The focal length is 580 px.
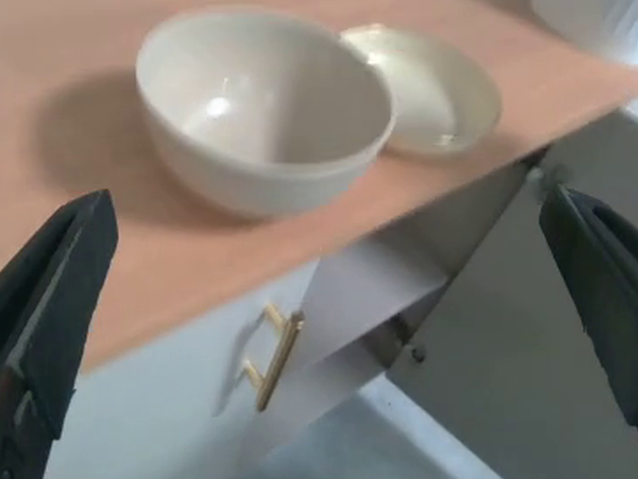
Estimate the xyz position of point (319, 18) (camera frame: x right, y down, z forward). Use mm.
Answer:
(-1, -203, 526)

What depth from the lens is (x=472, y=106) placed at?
46.9 cm

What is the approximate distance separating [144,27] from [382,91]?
0.22 m

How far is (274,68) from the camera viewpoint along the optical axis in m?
0.37

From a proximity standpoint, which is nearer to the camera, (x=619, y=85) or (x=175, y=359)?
(x=175, y=359)

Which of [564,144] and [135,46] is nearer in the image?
[135,46]

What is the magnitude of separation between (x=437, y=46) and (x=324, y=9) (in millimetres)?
121

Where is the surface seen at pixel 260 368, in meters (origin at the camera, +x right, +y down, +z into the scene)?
(-0.051, 0.110, 0.491)

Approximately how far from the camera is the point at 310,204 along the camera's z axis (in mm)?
302

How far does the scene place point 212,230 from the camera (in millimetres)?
313

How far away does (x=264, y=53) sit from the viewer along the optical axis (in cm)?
36.5

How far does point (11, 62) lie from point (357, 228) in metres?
0.26

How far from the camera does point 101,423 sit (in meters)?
0.35

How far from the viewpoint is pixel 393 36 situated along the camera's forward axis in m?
0.48

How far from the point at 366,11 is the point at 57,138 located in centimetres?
34.6

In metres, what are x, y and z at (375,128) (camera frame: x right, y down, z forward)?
(0.031, -0.062, 0.324)

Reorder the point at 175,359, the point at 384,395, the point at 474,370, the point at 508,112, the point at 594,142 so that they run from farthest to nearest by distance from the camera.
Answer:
1. the point at 384,395
2. the point at 474,370
3. the point at 594,142
4. the point at 508,112
5. the point at 175,359

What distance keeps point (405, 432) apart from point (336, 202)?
89.5 cm

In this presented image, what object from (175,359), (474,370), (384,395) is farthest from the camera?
(384,395)

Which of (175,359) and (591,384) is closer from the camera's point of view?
(175,359)

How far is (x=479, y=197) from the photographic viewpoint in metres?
0.77

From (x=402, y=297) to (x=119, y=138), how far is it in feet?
1.83

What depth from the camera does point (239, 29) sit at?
34.7 cm
